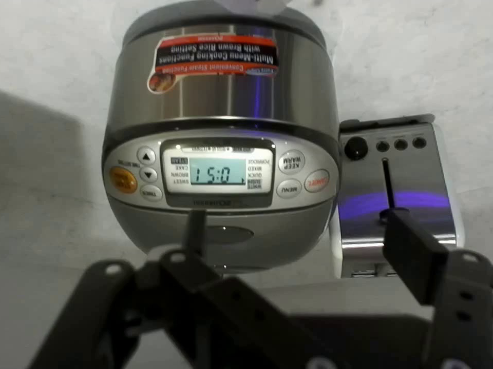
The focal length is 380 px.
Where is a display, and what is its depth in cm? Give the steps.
Position in the image: (214, 170)
Endpoints: (190, 171), (245, 171)
Apparent span = 245 − 190 = 55 px
Real span ≈ 4.3 cm
Distance = focal length × real span ÷ apparent span = 380 × 4.3 ÷ 55 = 29.7 cm
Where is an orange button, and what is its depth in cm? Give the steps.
Position in the image: (122, 180)
Endpoints: (111, 168), (134, 191)
Apparent span = √((134 − 111)² + (191 − 168)²) = 33 px
Real span ≈ 2.6 cm
Distance = focal length × real span ÷ apparent span = 380 × 2.6 ÷ 33 = 29.9 cm
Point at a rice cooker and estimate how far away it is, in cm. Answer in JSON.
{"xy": [221, 140], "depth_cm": 27.9}
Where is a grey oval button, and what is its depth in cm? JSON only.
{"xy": [221, 234], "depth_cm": 33.0}
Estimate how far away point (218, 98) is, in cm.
27.9
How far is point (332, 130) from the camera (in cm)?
30.7
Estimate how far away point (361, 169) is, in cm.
49.2
